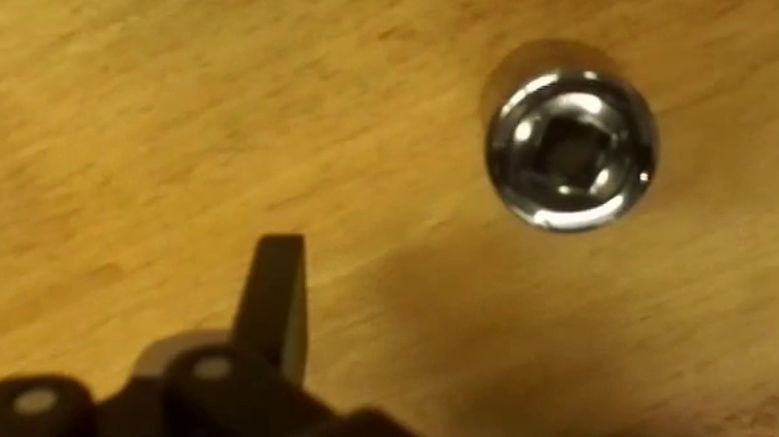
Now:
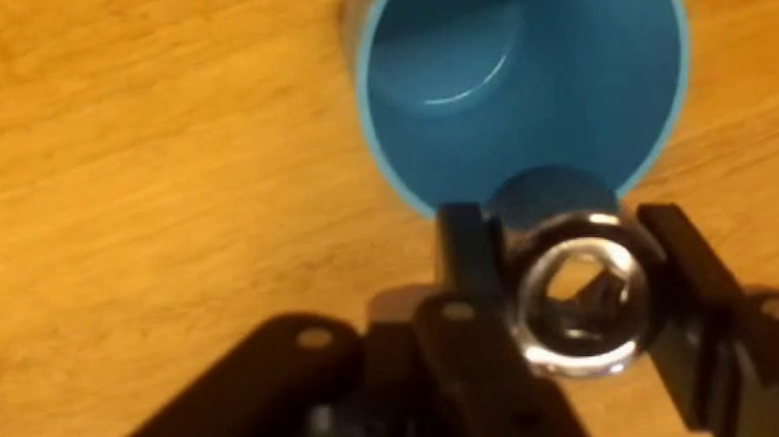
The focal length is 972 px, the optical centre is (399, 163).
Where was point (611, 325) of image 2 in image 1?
moved
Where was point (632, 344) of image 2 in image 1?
moved
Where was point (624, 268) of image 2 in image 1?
moved
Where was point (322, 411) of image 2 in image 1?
on the gripper
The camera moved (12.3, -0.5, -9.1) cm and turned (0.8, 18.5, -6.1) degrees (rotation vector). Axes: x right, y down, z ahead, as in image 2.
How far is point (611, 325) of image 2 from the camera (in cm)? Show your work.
Same point in image 1: it moved, so can't triangulate
Depth by eye ~ 15.0 cm
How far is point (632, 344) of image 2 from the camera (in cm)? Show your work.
Same point in image 1: it moved, so can't triangulate
Depth by eye ~ 14.9 cm
